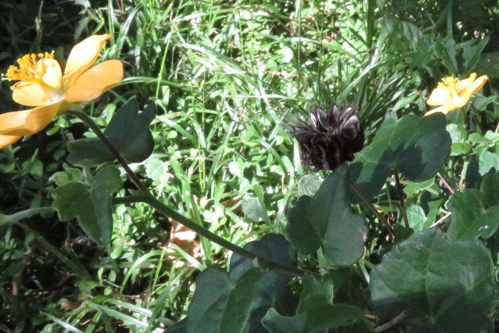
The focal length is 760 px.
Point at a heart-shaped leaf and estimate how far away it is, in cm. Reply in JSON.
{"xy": [328, 223], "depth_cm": 25.6}
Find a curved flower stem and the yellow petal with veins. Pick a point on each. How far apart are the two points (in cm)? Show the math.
Curved flower stem: at (176, 214), depth ≈ 23.8 cm
Yellow petal with veins: at (26, 121), depth ≈ 22.9 cm
Gap in the image plane ≈ 5.2 cm
Depth gap = 23.8 − 22.9 = 0.9 cm
Distance = √(gap in the image plane² + depth gap²) = √(5.2² + 0.9²) = 5.3 cm
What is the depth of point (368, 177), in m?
0.284
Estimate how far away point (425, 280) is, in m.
0.240
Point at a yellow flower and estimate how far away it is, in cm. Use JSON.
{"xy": [51, 89], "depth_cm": 26.6}
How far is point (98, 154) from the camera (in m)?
0.250
